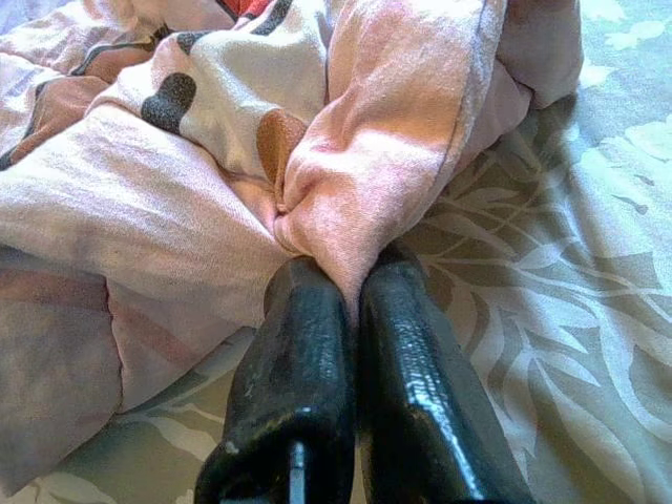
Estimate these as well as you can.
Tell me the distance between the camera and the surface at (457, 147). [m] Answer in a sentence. It's about 0.088 m away.
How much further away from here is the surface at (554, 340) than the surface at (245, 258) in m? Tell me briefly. 0.062 m, approximately.
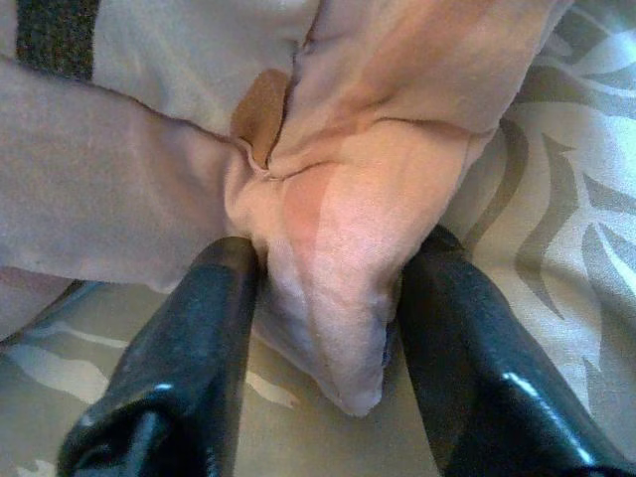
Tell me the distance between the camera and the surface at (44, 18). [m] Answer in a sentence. It's about 0.066 m away.
